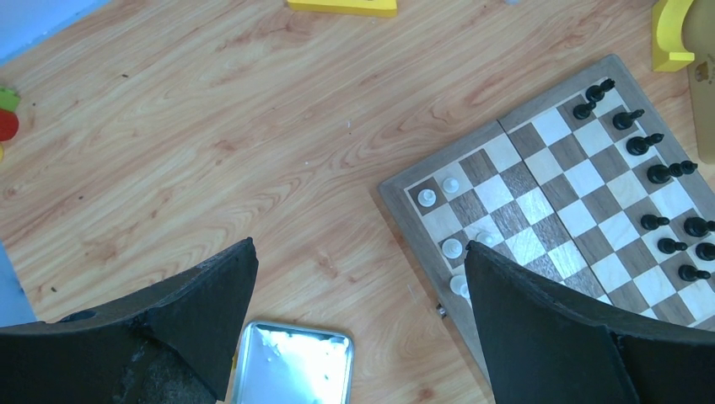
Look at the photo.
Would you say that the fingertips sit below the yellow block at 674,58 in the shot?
Yes.
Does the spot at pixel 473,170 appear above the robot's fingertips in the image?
Yes.
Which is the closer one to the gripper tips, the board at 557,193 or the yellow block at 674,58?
The board.
